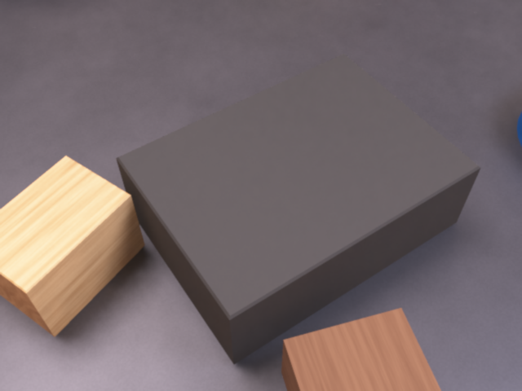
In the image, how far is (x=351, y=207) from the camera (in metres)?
0.204

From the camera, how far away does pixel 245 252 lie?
193mm

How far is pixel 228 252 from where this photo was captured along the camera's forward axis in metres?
0.193

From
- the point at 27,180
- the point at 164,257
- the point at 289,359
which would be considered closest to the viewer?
the point at 289,359

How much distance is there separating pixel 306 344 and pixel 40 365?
0.096 meters

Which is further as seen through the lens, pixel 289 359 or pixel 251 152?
pixel 251 152

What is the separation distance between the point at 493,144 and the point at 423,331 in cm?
10.5

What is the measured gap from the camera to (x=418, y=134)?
0.226m

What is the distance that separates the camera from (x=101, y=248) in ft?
0.695

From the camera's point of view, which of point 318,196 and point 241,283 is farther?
point 318,196

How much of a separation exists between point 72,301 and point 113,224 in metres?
0.032

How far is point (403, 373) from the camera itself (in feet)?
0.583

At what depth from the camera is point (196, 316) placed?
219mm

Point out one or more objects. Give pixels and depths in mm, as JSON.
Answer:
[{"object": "box", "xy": [294, 199], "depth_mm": 207}]

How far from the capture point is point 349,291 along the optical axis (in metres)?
0.225

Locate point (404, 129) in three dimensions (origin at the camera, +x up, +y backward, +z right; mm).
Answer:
(25, -227, 56)

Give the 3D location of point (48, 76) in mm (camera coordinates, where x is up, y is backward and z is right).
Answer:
(61, -302, -109)

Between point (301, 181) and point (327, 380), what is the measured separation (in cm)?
7.0
